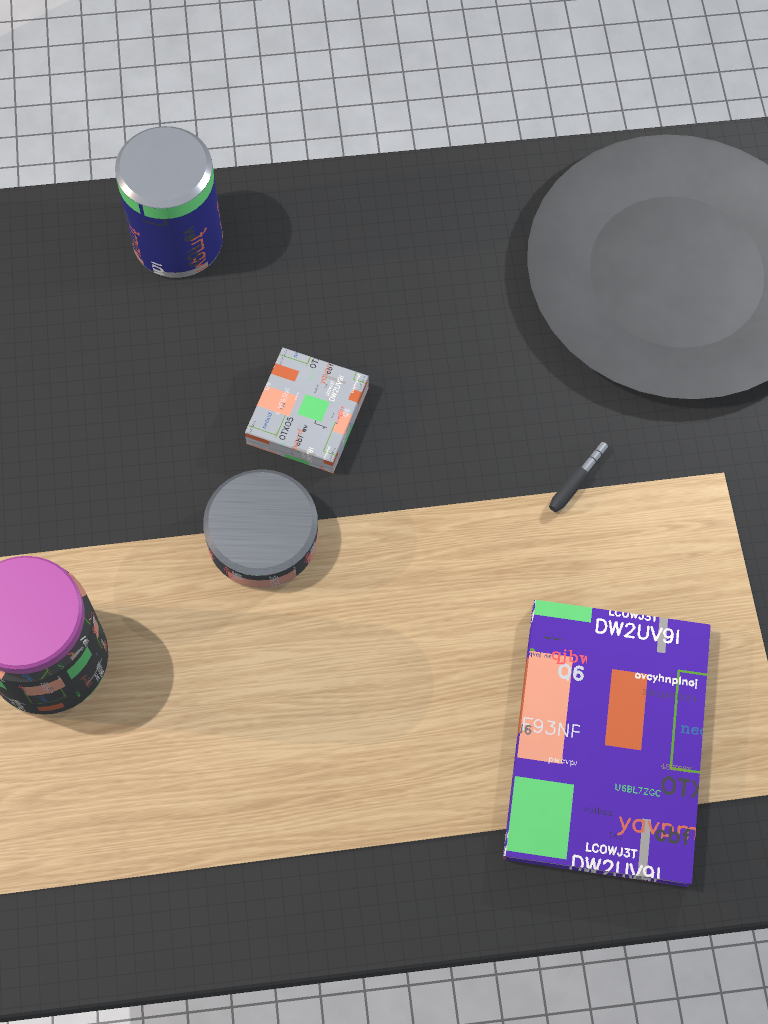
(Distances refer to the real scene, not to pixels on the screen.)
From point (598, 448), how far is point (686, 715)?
22.0 centimetres

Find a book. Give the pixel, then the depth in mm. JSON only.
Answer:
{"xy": [609, 744], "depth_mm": 1163}

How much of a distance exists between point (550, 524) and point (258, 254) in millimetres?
332

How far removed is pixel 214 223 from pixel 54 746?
427 millimetres

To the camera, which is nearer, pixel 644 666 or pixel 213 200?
pixel 644 666

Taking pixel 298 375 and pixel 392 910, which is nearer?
pixel 392 910

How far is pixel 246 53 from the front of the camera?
7.032ft

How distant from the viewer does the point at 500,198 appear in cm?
135.7

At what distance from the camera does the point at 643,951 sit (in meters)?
1.71

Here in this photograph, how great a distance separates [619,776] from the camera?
1154 millimetres

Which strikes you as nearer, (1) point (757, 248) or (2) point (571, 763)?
(2) point (571, 763)

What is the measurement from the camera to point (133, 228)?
50.15 inches

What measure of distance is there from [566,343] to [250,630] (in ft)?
1.11

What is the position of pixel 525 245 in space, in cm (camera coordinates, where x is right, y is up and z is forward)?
(11.7, 22.0, 133.9)

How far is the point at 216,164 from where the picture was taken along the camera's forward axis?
6.812 feet

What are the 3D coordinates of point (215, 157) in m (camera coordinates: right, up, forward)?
(-0.216, 0.454, 2.080)

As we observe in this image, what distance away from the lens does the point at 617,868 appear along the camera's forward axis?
112.9cm

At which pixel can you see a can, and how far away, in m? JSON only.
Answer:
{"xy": [261, 528], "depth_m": 1.200}

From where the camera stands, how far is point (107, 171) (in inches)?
81.50
